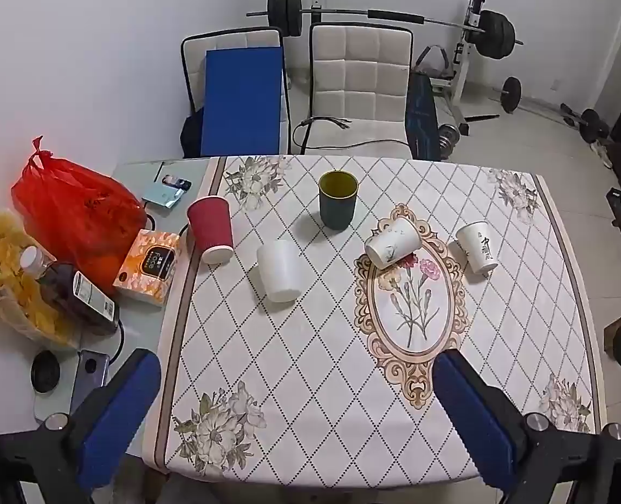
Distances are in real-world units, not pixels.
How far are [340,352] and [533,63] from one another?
298.8 centimetres

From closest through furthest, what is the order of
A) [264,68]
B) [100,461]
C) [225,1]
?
[100,461] < [264,68] < [225,1]

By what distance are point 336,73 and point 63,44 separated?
1033mm

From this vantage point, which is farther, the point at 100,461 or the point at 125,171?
the point at 125,171

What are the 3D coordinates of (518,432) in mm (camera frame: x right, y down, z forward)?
(56, 48, 66)

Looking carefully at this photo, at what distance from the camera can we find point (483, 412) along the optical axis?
7.9 cm

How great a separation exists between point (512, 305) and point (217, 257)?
597mm

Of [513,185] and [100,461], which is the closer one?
[100,461]

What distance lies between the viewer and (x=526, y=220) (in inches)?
26.83

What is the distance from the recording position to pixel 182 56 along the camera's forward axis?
3.654 feet

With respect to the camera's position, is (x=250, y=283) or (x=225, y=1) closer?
(x=250, y=283)

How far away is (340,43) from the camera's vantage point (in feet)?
3.662

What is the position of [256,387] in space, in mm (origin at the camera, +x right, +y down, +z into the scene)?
(-87, 226, 510)

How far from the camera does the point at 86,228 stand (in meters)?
0.522

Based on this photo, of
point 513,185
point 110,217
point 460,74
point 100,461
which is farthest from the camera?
point 460,74

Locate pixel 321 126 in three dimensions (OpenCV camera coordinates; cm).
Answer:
(4.9, -53.9, 134.9)

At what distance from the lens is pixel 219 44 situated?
3.608 ft

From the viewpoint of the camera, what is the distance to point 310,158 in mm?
794

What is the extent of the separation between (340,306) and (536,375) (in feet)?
1.367

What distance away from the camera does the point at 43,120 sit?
48.6cm

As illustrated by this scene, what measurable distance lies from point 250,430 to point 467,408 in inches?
18.60

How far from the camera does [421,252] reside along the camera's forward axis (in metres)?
0.642

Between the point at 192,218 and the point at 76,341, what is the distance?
1.154 ft
